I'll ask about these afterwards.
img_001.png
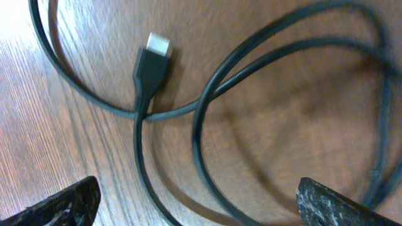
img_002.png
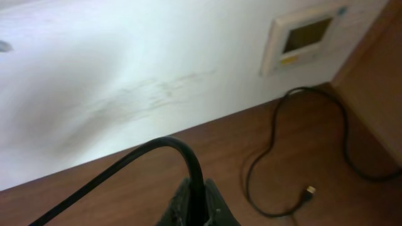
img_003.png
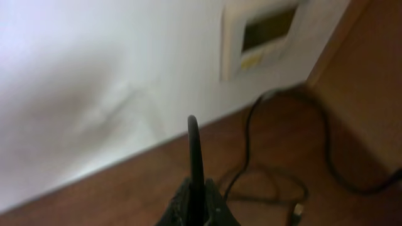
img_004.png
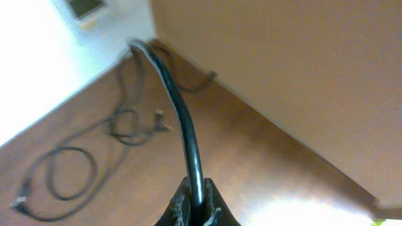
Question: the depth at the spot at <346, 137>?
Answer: Depth: 44.5 cm.

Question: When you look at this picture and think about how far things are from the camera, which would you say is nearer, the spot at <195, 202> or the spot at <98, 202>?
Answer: The spot at <195, 202> is the nearer one.

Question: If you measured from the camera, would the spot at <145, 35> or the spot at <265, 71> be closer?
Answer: The nearer one is the spot at <265, 71>.

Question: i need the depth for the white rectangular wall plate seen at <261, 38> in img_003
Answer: 28.2 cm or so.

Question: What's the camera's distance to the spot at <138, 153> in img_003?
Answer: Maybe 43.3 cm.

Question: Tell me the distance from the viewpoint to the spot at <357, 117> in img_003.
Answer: Its depth is about 41.9 cm.

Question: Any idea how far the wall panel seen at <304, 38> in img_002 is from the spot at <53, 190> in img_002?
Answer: About 61.2 cm.

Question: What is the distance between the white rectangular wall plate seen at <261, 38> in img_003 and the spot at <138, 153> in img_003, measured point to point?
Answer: The distance is about 32.2 cm.

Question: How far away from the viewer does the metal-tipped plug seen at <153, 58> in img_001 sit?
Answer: It's 13.4 cm away.

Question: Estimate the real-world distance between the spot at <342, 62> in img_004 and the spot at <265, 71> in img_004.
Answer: That's roughly 16.8 cm.

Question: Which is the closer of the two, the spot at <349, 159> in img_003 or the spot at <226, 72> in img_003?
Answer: I'd say the spot at <226, 72> in img_003.

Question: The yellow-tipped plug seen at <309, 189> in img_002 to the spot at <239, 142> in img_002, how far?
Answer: About 17.6 cm, straight-line.

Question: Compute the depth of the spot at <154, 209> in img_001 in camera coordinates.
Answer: The camera is 15.3 cm from the spot at <154, 209> in img_001.

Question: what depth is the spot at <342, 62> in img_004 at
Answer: About 34.1 cm from the camera.

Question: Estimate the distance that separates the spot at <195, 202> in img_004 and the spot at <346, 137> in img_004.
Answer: I get 49.0 cm.

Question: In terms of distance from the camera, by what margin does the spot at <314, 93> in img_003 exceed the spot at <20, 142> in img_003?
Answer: 21.6 cm, approximately.

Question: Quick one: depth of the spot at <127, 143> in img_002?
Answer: Around 48.6 cm.

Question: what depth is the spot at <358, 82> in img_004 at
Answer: 34.4 cm from the camera.

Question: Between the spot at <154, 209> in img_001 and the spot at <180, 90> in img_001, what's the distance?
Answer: 9.1 cm or so.

